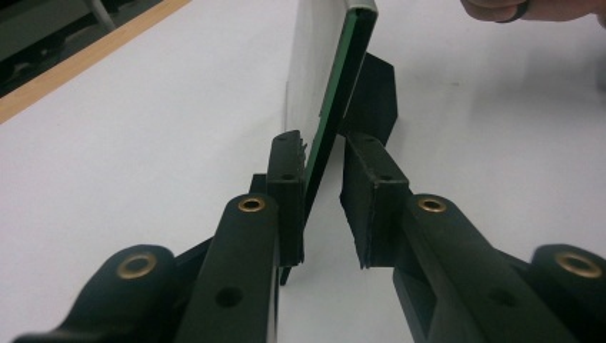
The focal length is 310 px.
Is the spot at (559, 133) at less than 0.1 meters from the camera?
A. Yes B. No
B. No
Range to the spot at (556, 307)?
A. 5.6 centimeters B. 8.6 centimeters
A. 5.6 centimeters
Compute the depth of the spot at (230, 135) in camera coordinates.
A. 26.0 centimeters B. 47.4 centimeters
A. 26.0 centimeters
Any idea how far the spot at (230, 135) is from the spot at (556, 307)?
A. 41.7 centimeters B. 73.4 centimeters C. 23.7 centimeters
C. 23.7 centimeters
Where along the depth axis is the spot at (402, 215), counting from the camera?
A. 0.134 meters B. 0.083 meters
B. 0.083 meters
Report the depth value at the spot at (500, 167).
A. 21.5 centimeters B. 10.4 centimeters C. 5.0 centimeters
A. 21.5 centimeters
